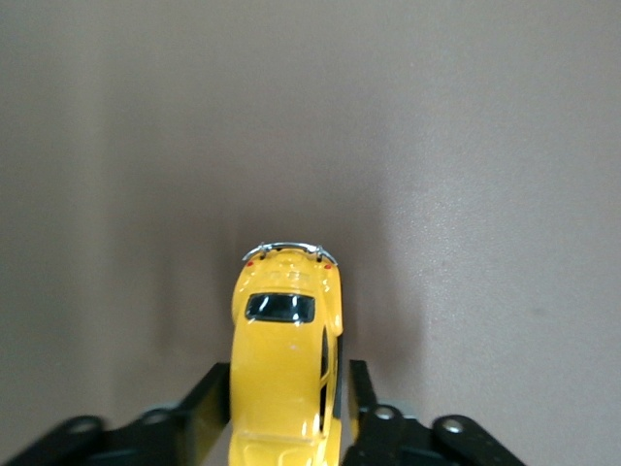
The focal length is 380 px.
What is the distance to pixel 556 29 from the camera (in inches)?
5.74

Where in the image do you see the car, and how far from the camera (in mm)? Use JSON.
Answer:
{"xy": [284, 340], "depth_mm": 126}

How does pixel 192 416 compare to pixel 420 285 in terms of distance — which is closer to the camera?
pixel 192 416

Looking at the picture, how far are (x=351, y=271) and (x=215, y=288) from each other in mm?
60

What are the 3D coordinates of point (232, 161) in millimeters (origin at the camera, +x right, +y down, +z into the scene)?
(-35, -33, 162)

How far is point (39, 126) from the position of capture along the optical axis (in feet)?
0.559

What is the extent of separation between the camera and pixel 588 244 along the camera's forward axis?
0.149m

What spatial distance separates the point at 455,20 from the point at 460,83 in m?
0.025

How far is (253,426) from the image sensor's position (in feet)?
0.416

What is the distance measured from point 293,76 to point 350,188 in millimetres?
53

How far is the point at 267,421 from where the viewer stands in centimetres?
12.6

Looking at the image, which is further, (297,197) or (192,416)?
(297,197)

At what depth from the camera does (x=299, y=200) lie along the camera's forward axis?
0.160m

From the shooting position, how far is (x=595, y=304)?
5.89 inches

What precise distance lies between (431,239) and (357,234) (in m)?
0.030

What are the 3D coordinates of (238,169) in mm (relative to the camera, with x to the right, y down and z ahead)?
(-32, -29, 162)

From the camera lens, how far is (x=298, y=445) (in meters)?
0.124
